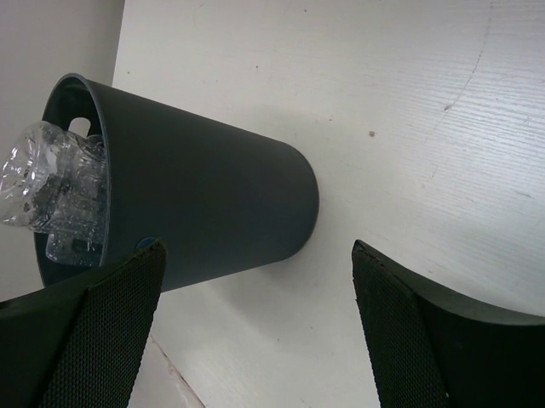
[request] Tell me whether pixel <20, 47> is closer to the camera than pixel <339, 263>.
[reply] No
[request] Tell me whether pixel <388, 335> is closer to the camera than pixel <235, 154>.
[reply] Yes
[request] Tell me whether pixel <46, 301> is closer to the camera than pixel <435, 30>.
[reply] Yes
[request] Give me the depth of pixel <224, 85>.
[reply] 51.1 cm
